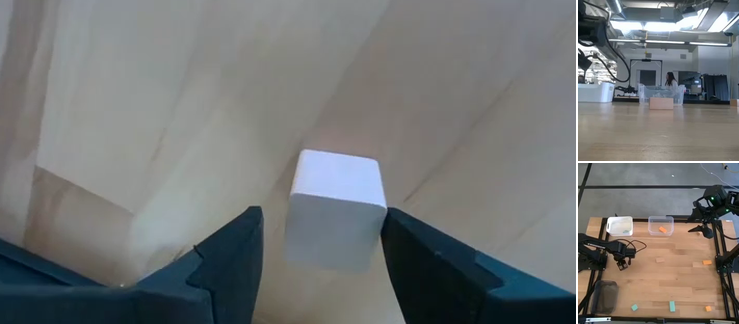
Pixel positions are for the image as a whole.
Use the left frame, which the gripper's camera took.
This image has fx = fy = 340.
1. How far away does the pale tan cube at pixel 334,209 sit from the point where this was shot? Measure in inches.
3.8 inches
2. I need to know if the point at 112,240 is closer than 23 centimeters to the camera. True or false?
true
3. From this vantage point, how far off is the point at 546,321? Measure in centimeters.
4.3 centimeters
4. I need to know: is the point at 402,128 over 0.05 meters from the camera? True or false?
true
